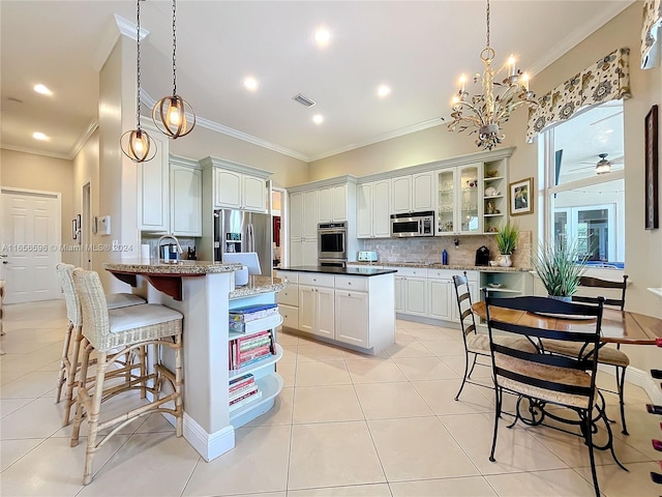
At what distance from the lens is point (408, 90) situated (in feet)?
12.2

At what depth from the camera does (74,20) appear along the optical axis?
2.50 meters

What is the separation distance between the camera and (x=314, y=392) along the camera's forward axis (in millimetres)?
2207

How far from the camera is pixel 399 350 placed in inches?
122

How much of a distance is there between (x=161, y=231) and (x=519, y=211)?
4.51 meters

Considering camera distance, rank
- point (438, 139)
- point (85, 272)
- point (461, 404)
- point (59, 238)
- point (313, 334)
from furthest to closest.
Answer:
1. point (59, 238)
2. point (438, 139)
3. point (313, 334)
4. point (461, 404)
5. point (85, 272)

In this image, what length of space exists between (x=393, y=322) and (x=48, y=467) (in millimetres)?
2925

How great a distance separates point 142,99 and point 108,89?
887mm

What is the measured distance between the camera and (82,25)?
8.39 feet

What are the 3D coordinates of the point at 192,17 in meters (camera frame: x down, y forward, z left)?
(-2.10, 2.47, 1.25)

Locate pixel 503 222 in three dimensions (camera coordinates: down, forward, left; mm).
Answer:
(-371, 3840, -2423)

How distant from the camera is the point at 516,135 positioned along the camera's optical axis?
11.9ft

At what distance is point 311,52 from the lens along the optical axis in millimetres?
2951

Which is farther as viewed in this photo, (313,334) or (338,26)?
(313,334)

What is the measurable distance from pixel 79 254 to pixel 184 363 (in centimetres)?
538

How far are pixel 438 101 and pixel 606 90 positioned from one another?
1.97 m

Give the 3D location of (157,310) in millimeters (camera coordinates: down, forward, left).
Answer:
(372, 1649, 1047)

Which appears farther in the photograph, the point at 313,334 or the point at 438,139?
the point at 438,139

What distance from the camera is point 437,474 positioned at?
1.41 metres

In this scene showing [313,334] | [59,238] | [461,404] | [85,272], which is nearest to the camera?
[85,272]

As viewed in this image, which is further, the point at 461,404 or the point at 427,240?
the point at 427,240

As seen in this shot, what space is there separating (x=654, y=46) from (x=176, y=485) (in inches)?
156

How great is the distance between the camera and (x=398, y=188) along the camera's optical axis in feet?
15.6
